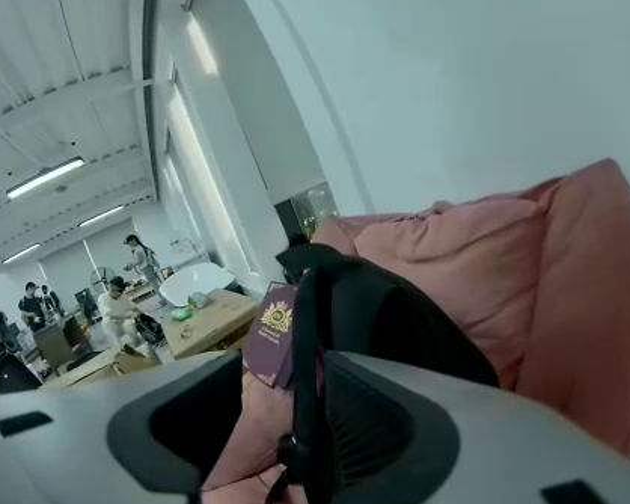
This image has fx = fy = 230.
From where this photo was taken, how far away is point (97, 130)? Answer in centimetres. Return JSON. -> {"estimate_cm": 204.7}
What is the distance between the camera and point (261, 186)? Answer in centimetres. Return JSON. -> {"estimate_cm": 135.5}
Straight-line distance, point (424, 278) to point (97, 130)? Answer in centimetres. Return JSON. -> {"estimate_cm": 403.3}
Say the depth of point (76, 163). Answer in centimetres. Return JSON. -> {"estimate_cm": 192.4}
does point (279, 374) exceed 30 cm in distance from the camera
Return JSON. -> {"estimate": true}
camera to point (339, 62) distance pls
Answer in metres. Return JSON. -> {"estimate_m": 0.437}
